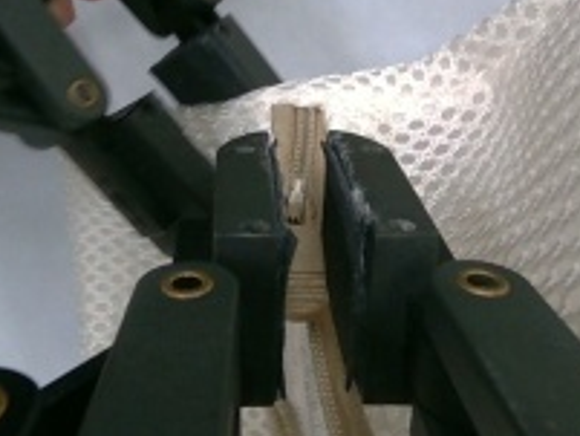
| depth of the point at 217,215 | 8.0 centimetres |
| sensor-to-point at 246,194 distance | 8.4 centimetres |
| direct distance the point at 353,209–the point at 217,215 | 1.8 centimetres |
| larger camera distance the point at 191,345 or the point at 82,148 | the point at 82,148 |
| closer to viewer the point at 73,30 vs the point at 353,209 | the point at 353,209 |
